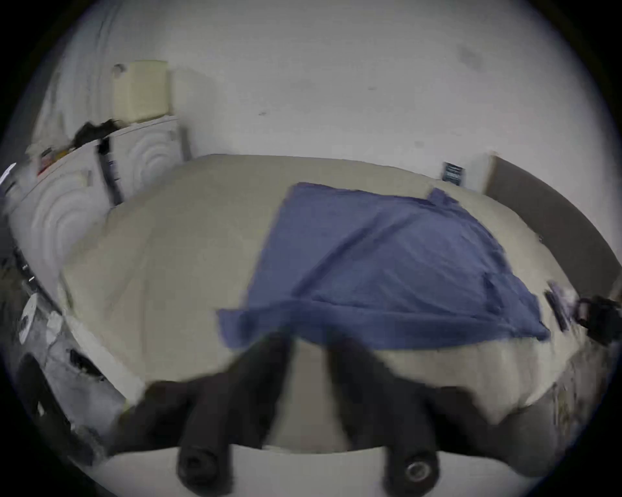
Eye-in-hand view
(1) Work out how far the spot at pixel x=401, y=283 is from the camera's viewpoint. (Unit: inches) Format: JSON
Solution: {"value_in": 9.9}
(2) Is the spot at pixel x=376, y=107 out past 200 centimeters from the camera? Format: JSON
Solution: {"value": false}
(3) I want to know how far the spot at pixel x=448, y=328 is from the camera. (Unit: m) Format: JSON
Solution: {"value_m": 0.188}
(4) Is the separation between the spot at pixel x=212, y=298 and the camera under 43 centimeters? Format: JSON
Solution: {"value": true}
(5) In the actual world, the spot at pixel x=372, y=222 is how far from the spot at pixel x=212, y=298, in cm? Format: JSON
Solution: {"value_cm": 33.4}
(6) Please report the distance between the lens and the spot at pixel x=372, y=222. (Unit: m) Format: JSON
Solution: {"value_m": 0.376}
